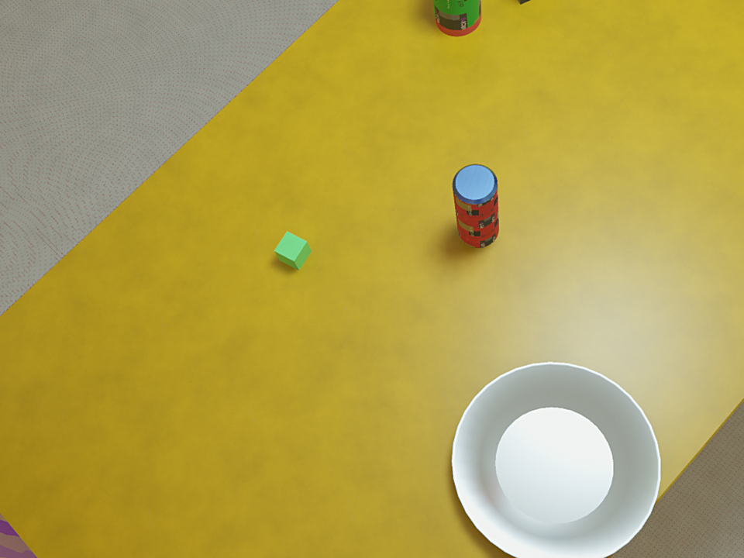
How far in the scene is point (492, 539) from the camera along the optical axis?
1.054 m

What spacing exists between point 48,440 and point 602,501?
2.247 ft

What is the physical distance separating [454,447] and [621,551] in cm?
96.8

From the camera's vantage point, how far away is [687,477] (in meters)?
1.939

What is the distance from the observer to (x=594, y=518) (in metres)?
1.064

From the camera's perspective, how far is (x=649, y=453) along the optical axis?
106.9 cm

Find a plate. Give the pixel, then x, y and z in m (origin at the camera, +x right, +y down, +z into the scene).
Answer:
(556, 463), at (0.214, 0.214, 1.096)

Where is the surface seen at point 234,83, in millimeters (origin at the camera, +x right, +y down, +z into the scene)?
(-358, -510, 2461)

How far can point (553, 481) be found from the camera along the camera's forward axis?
1.089 m

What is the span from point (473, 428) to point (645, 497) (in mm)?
205

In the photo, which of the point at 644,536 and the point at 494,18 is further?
the point at 644,536

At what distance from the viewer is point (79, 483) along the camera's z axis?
1.170 meters

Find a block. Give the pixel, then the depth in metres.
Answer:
[293,250], 1.215 metres

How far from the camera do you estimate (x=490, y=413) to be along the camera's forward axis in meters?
1.119

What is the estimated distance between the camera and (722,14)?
129.6 centimetres

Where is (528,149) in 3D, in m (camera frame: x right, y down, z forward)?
(0.208, -0.172, 1.259)

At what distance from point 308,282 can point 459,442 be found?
0.291 metres

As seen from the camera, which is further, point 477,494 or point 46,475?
point 46,475

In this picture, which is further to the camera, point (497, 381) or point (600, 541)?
point (497, 381)
